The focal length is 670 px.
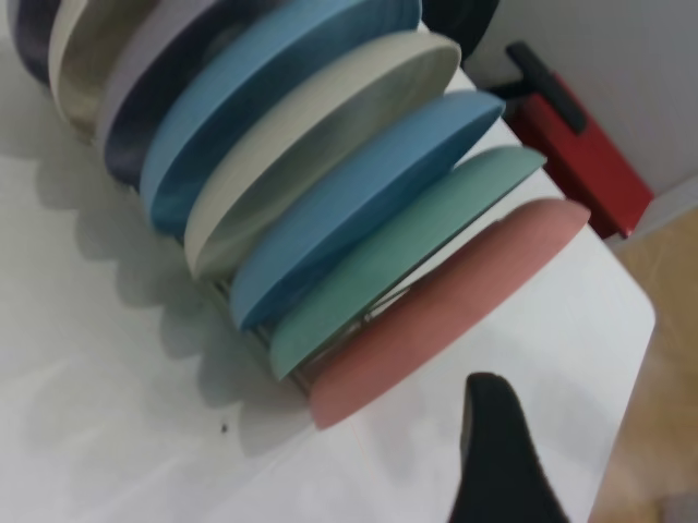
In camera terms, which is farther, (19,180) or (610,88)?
(610,88)

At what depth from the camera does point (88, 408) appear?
339 millimetres

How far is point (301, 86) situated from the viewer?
283 millimetres

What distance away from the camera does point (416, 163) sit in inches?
11.06

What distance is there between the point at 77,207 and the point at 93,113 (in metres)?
0.056

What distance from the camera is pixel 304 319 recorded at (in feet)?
1.054

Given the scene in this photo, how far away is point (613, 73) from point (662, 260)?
1303 mm

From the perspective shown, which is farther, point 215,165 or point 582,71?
point 582,71

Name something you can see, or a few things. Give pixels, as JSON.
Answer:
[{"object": "pink plate", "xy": [459, 301]}]

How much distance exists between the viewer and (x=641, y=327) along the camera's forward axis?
27.28 inches

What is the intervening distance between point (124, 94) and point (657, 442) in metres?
2.301

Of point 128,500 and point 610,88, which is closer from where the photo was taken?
point 128,500

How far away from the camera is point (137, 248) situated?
390 millimetres

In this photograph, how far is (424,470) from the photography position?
0.450 metres

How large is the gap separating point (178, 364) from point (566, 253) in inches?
16.93

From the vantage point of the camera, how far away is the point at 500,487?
0.290 feet

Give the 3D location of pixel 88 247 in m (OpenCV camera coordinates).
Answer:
(-0.148, -0.011, 0.373)

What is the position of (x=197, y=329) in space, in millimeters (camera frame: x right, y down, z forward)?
(-93, 36, 392)
